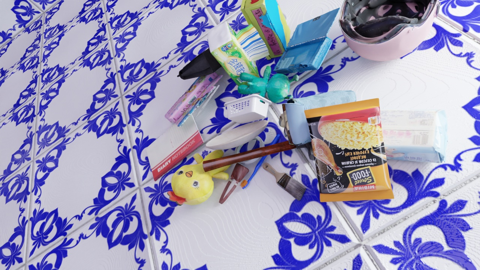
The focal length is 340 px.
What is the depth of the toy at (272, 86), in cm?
102.6
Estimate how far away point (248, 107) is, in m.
0.984
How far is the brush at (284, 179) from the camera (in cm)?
88.4
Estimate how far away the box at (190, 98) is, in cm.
115.7
